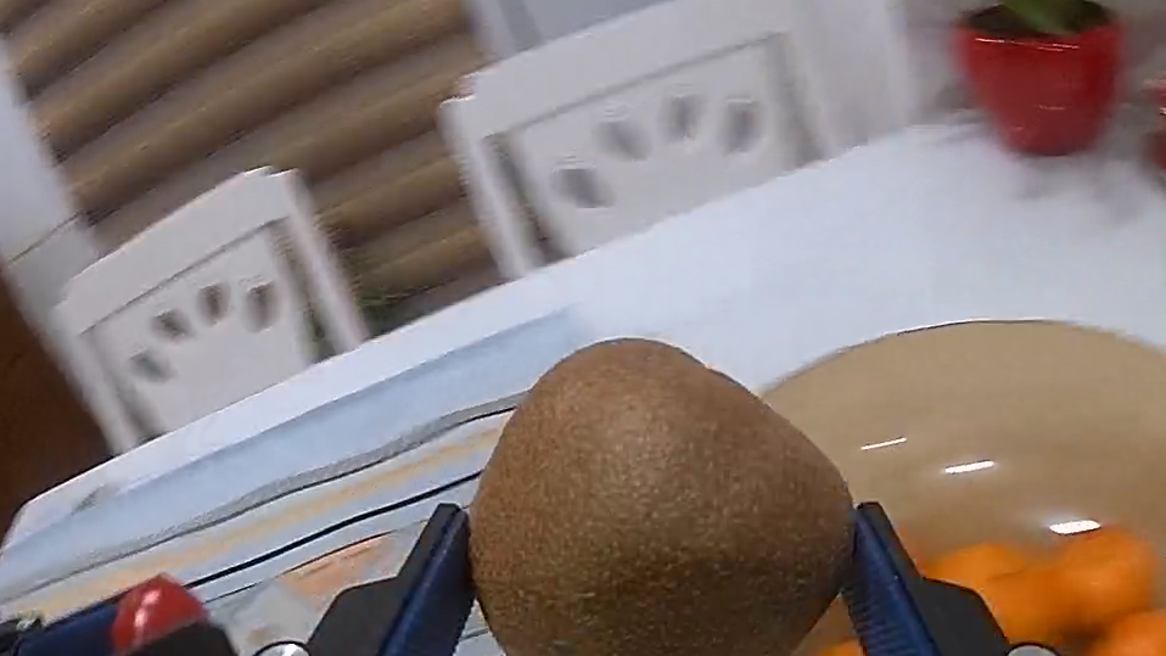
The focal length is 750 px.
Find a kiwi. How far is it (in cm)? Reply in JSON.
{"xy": [656, 528], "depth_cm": 9.3}
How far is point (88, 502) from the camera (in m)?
0.591
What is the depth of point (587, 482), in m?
0.097
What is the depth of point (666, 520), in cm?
9.3
